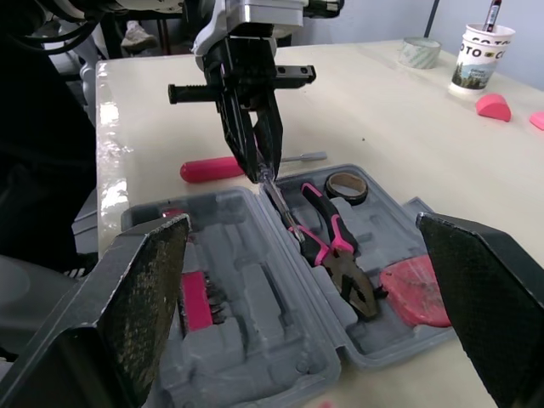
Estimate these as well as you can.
Question: Point (208, 265) further away than the dark tape roll located at (346, 186)?
(A) Yes
(B) No
Answer: B

Question: Point (512, 297) further away than point (280, 31)?
(A) Yes
(B) No
Answer: B

Question: Point (300, 347) further away than point (41, 277)?
(A) Yes
(B) No
Answer: B

Question: Point (210, 61) further away than point (490, 70)?
(A) No
(B) Yes
Answer: A

Question: Between point (41, 277) and the dark tape roll located at (346, 186), what's the distance?
(A) 34.3 centimeters
(B) 66.4 centimeters
Answer: A

